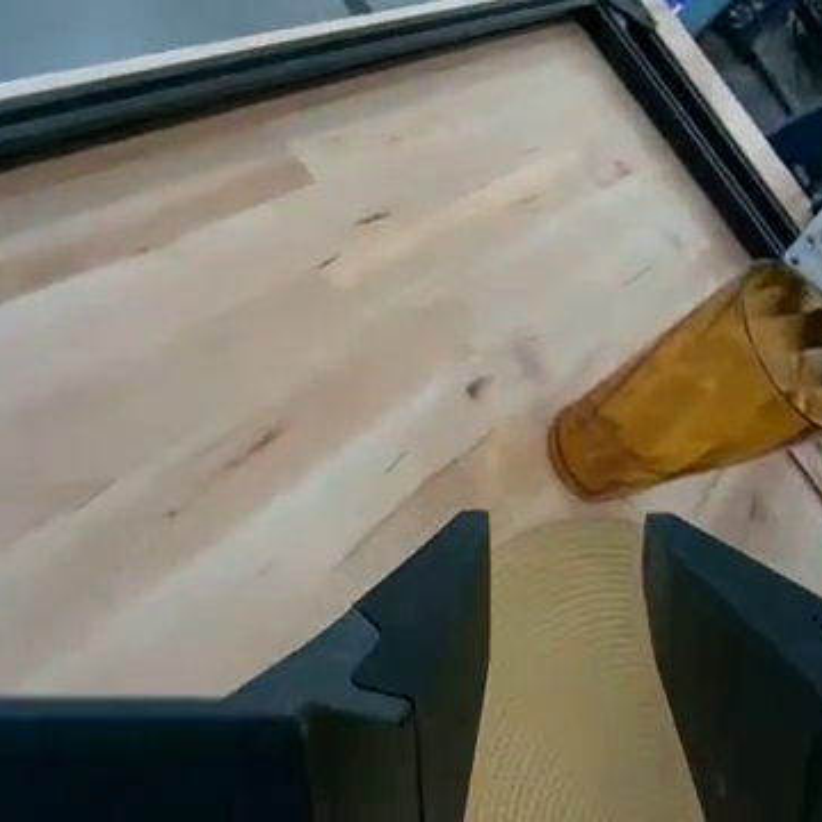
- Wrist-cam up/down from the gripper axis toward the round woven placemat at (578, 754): Down
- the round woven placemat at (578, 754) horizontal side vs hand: Right
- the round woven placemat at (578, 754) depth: 0.38 metres
